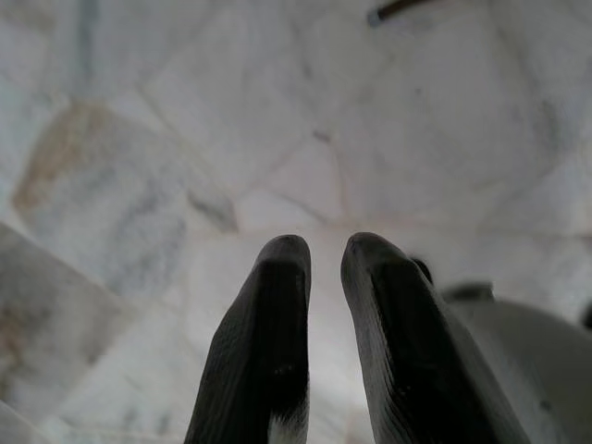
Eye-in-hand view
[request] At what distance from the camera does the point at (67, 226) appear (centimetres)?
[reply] ~82.2 cm.
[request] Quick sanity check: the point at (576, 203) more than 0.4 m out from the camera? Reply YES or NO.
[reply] YES.
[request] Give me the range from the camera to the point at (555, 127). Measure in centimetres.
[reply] ~62.0 cm.
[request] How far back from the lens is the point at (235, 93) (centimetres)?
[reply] ~75.6 cm.
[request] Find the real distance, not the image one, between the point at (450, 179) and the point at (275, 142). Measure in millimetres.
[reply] ~320 mm.
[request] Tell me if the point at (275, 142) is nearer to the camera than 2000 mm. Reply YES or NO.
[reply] YES.
